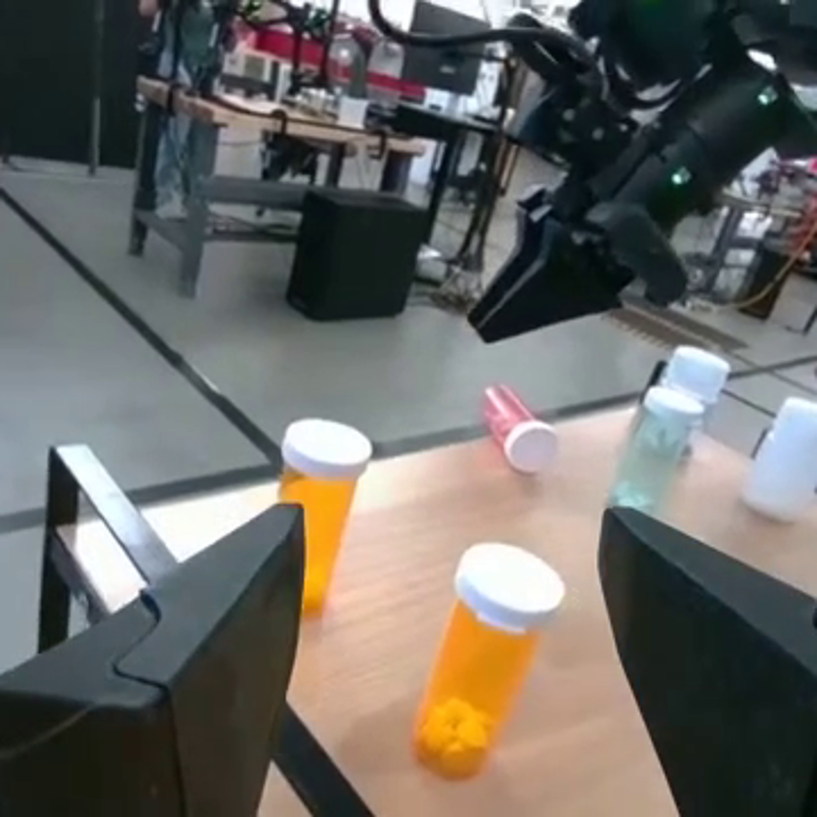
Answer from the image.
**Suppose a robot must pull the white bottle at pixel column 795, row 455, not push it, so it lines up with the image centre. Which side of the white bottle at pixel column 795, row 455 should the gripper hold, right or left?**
left

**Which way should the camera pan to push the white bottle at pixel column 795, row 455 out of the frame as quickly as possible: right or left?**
left

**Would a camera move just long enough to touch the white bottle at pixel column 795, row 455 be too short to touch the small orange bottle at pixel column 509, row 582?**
no

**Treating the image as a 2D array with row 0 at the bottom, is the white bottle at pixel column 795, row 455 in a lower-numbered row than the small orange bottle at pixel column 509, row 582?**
no

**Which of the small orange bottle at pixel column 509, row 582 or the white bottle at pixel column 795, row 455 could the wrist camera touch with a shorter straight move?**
the small orange bottle

